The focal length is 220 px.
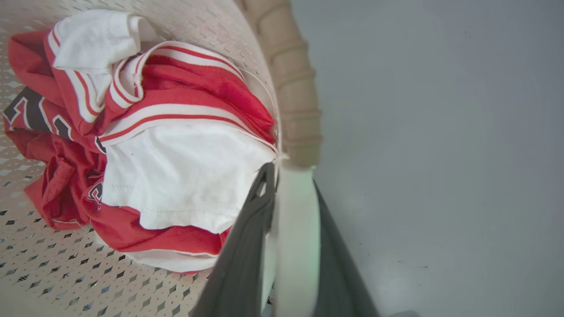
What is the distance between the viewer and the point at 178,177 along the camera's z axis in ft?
0.583

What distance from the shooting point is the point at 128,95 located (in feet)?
0.549

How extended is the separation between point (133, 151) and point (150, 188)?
3.3cm

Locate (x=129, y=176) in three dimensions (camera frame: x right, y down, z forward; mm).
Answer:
(-125, 17, 179)

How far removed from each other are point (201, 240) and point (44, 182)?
6.29 inches

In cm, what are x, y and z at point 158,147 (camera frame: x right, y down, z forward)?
(-9.6, -0.8, 17.3)

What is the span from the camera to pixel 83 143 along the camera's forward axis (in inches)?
8.04

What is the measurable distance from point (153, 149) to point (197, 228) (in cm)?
7.8

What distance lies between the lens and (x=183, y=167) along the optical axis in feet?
0.584

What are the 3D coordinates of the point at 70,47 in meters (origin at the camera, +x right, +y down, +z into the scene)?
(-0.162, -0.085, 0.161)

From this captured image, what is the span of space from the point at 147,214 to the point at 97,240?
9.7 cm

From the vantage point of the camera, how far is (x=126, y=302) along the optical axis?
190 mm

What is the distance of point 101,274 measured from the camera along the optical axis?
0.663ft

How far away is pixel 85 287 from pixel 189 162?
0.157 m

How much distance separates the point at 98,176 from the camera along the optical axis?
0.212m

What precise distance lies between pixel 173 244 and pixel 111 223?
2.70 inches

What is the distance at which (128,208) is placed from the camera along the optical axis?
197 millimetres

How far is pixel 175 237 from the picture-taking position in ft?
0.619
